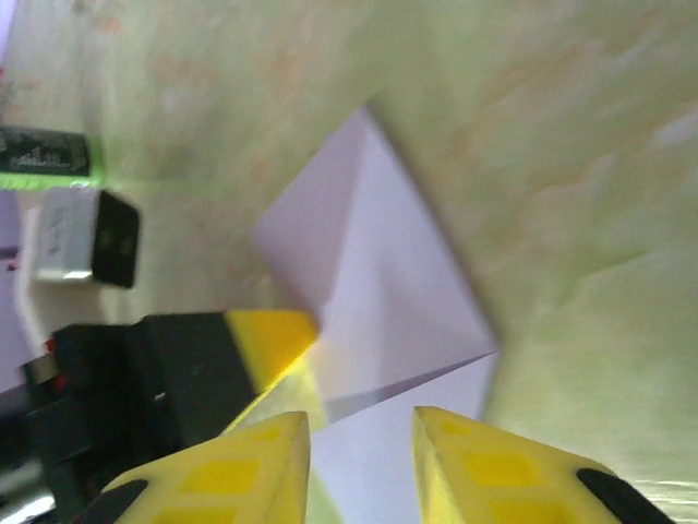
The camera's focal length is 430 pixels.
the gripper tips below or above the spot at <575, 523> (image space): Above.
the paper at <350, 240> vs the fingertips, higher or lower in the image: Higher.
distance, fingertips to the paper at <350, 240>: 4.0 inches.
